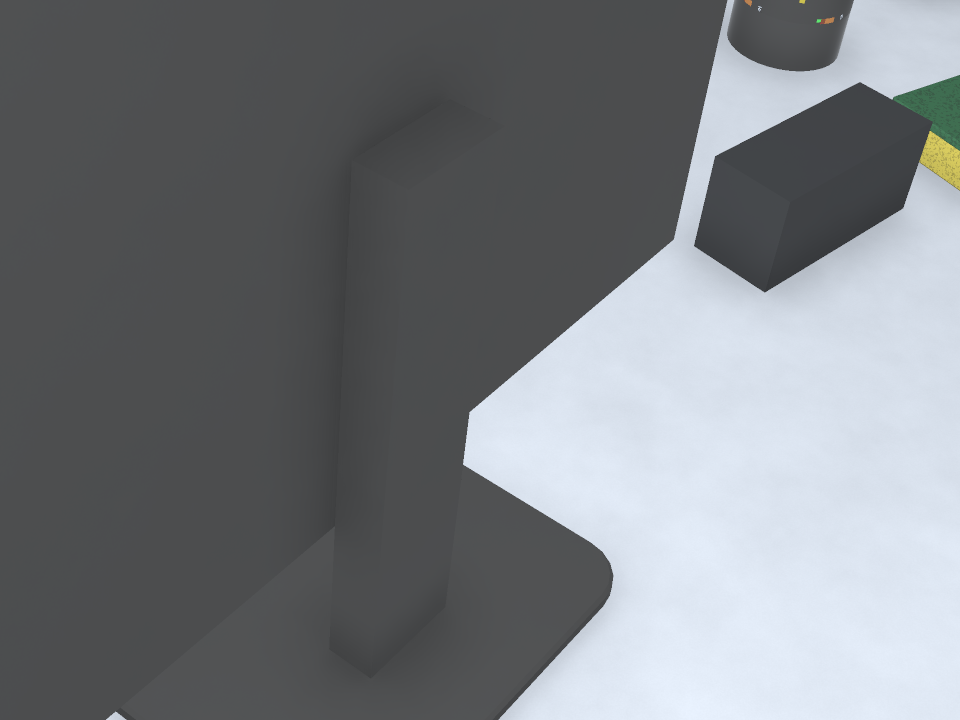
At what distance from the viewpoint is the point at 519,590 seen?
73.3cm

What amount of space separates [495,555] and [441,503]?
100 mm

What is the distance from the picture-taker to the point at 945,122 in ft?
3.455

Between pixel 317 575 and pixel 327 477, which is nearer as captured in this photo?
pixel 327 477

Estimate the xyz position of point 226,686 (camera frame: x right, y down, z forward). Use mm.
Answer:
(-113, 146, 676)

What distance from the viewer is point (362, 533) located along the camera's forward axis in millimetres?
630

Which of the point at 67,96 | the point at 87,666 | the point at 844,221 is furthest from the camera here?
the point at 844,221

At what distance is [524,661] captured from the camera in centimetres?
70.1

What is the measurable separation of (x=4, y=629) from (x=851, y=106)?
687mm

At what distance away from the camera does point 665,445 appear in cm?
83.3

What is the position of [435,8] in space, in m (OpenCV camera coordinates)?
(-0.015, -0.120, 0.519)

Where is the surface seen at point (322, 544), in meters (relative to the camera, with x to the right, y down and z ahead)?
(-0.077, 0.090, 0.743)

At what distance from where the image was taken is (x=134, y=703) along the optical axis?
0.664m

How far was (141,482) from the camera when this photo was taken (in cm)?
50.8

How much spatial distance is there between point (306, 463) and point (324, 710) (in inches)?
5.37

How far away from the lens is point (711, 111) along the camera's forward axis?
1098 millimetres

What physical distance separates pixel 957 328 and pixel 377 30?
55.5cm

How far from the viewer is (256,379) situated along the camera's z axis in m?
0.537

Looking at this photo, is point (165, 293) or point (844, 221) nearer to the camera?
point (165, 293)

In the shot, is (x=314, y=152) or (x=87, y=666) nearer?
(x=314, y=152)

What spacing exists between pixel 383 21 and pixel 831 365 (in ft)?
1.575

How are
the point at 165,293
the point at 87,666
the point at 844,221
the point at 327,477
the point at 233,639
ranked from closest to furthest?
1. the point at 165,293
2. the point at 87,666
3. the point at 327,477
4. the point at 233,639
5. the point at 844,221

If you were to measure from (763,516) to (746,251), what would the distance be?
0.678 feet
